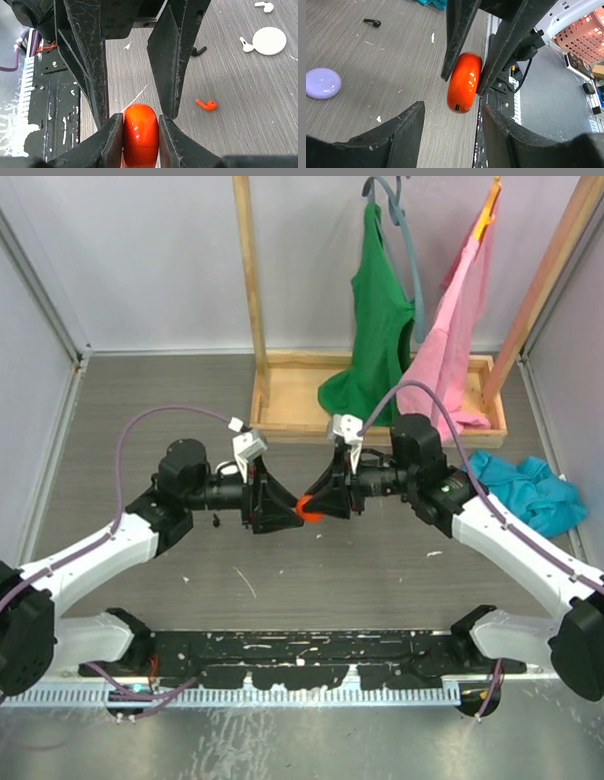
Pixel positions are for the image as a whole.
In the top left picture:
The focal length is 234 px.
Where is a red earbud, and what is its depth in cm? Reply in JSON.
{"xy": [208, 105], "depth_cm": 36.0}
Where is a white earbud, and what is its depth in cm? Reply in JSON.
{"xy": [266, 6], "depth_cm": 41.1}
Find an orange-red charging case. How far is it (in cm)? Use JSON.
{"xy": [140, 145], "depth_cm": 12.8}
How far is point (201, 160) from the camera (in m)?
0.076
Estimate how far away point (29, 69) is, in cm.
48.7
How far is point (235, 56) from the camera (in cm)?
39.2
